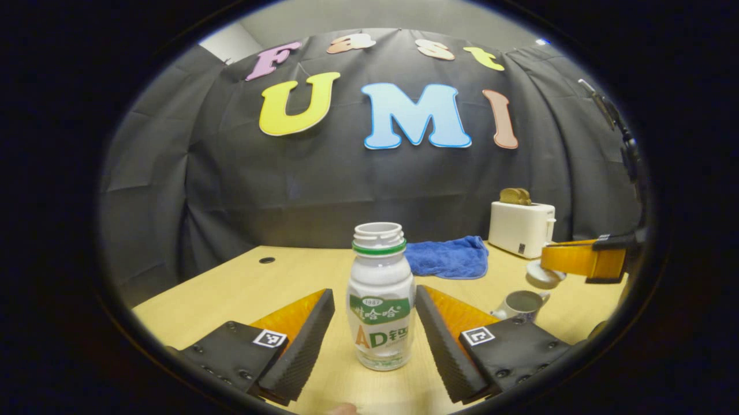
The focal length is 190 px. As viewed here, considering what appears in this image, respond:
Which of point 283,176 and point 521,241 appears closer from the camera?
point 521,241

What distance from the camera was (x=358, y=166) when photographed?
58.5cm

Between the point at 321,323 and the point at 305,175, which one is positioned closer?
the point at 321,323

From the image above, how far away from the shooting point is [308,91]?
0.551m

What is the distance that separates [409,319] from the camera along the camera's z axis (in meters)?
0.126

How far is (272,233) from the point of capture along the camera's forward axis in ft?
2.081

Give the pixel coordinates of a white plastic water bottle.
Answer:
(380, 294)

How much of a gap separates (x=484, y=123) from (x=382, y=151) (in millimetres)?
433

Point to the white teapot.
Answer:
(521, 304)

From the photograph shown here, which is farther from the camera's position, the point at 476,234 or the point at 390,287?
the point at 476,234

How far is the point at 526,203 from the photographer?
0.421 metres

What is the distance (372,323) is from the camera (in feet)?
0.384

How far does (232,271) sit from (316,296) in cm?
47.3

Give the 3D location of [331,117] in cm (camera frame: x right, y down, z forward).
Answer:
(-13.7, -37.1, 56.3)

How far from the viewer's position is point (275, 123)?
22.03 inches

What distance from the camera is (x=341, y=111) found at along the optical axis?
0.559 meters

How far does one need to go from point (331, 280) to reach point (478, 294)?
337mm

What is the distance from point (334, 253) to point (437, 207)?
0.393 metres

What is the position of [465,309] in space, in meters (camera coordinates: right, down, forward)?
(0.065, 0.077, 0.098)
